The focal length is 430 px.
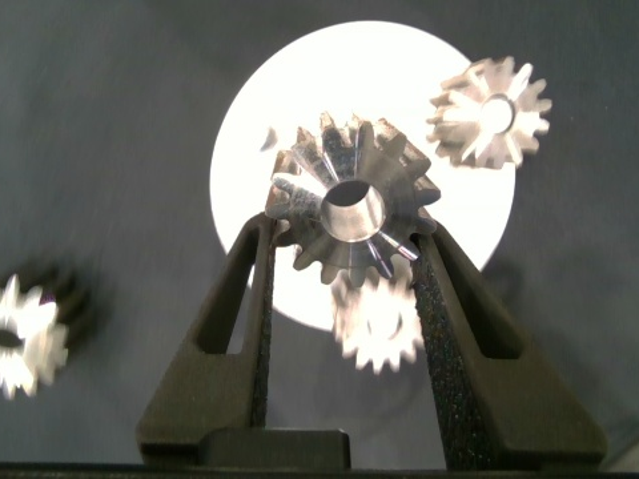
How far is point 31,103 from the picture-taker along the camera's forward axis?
183mm

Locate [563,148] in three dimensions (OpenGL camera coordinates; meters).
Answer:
(0.119, 0.045, -0.214)

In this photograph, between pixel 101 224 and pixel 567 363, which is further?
pixel 567 363

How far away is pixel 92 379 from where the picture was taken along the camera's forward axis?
216mm

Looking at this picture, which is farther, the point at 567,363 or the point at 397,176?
the point at 567,363

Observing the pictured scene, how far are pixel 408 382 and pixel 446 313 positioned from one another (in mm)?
159

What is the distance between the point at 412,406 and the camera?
9.39 inches

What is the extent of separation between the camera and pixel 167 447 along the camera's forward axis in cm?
6.3

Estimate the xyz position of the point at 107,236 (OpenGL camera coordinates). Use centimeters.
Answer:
(-10.0, 0.2, -20.0)

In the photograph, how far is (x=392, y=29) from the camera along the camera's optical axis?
0.185 meters

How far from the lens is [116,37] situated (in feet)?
0.593

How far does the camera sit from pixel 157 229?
0.660 feet

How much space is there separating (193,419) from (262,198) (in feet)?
0.460

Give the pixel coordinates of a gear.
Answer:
(348, 200)

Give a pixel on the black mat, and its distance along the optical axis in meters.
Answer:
[79, 133], 0.187 meters

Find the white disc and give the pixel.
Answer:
(277, 108)

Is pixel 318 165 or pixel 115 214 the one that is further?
pixel 115 214

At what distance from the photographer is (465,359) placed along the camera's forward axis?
7.8 centimetres

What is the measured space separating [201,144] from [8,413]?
17.3cm
